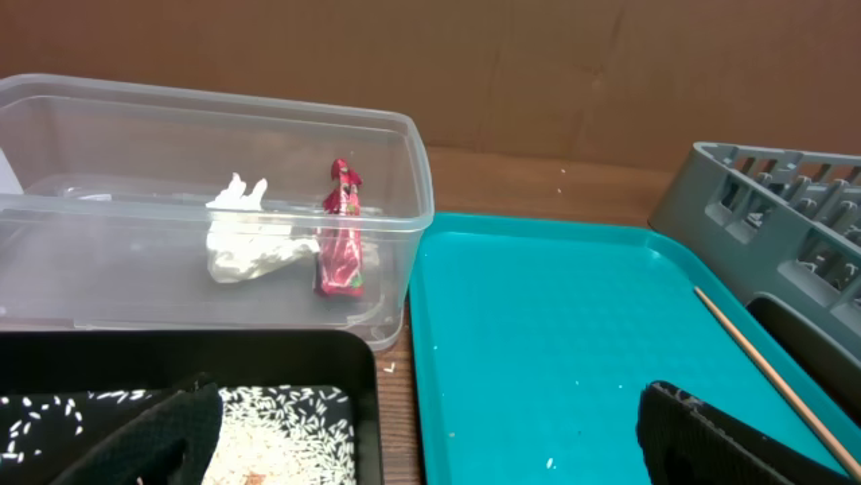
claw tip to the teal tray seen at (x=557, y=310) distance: 12 inches
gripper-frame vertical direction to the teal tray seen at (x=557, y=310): down
